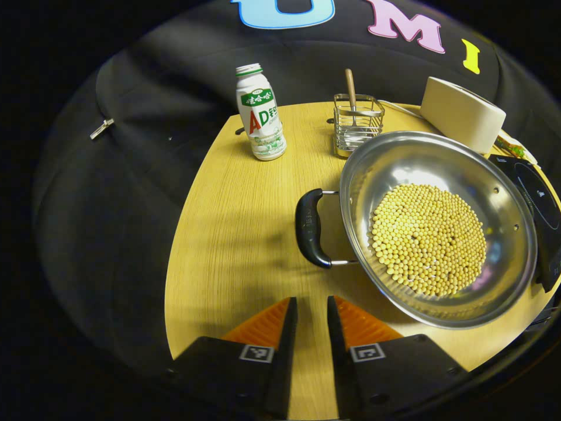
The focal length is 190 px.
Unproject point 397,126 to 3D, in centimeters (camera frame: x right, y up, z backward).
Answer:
(27.7, 24.3, -35.8)

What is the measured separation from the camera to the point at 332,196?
253mm

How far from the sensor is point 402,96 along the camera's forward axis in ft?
1.60

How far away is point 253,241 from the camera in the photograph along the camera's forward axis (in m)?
0.23

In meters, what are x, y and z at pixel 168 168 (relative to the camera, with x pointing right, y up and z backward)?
(-0.408, 0.169, -0.574)

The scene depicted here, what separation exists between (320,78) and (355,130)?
417 millimetres

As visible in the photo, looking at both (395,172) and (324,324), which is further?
(395,172)

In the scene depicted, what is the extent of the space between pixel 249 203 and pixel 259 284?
0.423 ft

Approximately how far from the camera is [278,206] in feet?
0.84

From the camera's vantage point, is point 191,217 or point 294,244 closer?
point 294,244

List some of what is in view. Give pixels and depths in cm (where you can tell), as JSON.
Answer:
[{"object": "cooktop", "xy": [544, 216]}, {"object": "white toaster", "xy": [462, 111]}, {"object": "wooden table", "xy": [240, 234], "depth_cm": 23.9}, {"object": "white bottle", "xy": [260, 114], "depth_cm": 24.1}, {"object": "steel pot", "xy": [497, 193]}, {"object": "wire holder", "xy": [357, 123]}]

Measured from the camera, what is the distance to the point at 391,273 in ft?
0.54

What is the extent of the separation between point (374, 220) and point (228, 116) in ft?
1.87

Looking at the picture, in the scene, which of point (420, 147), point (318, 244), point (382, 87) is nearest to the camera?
point (318, 244)

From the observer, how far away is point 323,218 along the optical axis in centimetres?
23.3

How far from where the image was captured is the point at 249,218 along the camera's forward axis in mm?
252

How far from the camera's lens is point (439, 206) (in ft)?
0.64

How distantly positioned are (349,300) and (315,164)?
0.24m
